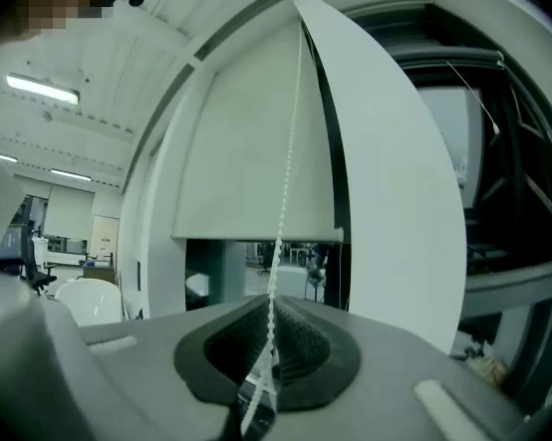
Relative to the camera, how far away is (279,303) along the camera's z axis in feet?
0.301

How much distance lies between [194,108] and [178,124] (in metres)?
0.177

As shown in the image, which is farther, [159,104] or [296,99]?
[159,104]

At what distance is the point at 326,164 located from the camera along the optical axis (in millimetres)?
220

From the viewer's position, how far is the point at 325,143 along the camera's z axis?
22.7 centimetres

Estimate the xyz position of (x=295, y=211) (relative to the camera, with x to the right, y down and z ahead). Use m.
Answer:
(0.031, -0.014, 0.239)

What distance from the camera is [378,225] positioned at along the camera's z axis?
0.088 meters

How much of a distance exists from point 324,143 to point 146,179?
2.207 metres

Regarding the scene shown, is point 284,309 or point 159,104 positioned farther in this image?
point 159,104

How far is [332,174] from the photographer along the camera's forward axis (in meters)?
0.212

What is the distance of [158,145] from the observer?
1543 millimetres

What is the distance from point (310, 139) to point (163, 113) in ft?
5.770

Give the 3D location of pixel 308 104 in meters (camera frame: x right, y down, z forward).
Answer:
(0.067, -0.244, 0.266)

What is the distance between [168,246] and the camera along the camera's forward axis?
0.586 metres

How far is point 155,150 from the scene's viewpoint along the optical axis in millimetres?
1621

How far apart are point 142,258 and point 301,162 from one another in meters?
0.761

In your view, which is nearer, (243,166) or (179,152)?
(243,166)

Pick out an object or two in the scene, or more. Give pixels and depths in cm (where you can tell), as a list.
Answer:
- chain (282, 212)
- blind (248, 171): 33.2 cm
